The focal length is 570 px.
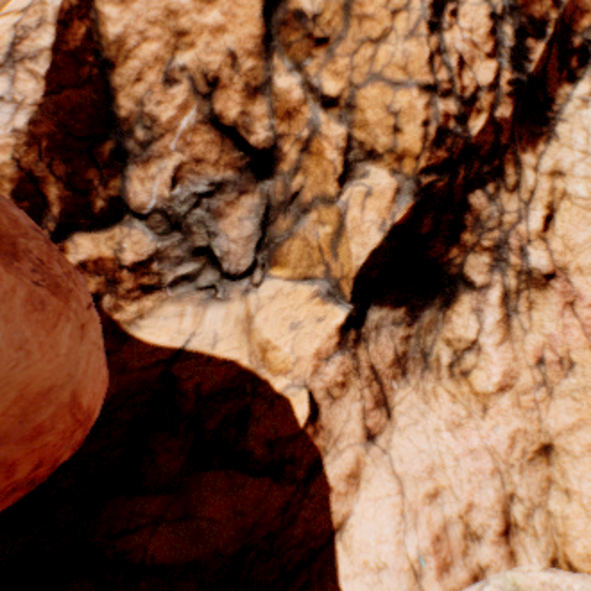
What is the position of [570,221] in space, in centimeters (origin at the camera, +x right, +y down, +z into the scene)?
(755, -205, 1526)

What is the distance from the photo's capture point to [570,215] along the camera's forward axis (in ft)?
50.3

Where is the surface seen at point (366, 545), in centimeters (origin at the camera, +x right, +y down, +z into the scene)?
(143, 491, 1162)

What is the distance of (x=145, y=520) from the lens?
11458 mm

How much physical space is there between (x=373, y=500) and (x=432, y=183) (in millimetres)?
7548

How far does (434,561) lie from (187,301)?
910 centimetres

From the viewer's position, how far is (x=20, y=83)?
14.8 metres

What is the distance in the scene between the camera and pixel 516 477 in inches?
524

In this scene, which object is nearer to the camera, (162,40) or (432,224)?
(432,224)

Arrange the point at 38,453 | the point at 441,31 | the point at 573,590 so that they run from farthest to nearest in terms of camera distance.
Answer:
the point at 441,31 > the point at 573,590 > the point at 38,453

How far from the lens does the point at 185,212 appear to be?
16.8 m

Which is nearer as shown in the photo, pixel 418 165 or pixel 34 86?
pixel 418 165

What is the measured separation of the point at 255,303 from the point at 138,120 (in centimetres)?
641

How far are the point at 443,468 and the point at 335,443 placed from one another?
2.48 meters

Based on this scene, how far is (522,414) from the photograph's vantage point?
1389cm

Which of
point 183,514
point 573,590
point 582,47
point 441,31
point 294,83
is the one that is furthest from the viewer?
point 582,47

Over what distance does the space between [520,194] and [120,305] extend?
1106 centimetres

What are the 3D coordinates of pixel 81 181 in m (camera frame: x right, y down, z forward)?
(-5.86, -3.17, 15.89)

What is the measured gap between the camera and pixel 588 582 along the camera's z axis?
10.1m

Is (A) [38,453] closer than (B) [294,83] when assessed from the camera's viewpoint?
Yes

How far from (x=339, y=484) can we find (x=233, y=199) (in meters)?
8.31

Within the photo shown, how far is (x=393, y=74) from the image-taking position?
13962 millimetres

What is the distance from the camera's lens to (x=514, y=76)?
14591 millimetres
